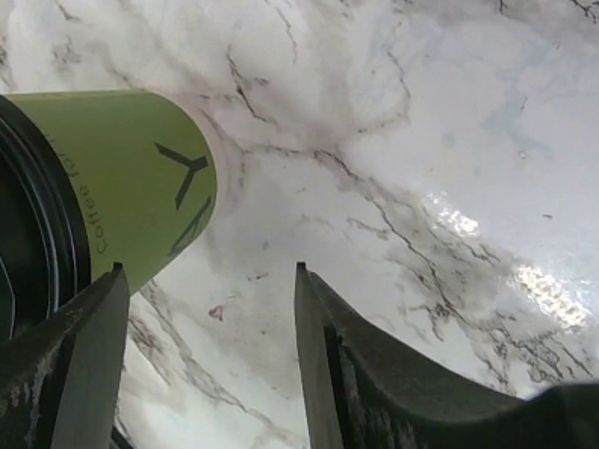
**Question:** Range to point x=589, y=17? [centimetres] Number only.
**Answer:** 17.3

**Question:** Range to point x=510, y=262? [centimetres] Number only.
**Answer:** 20.4

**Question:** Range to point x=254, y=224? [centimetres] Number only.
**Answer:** 23.8

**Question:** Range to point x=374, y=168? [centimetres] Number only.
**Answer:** 21.2

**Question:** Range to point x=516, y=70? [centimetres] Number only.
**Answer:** 18.4

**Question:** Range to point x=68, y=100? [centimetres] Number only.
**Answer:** 17.1

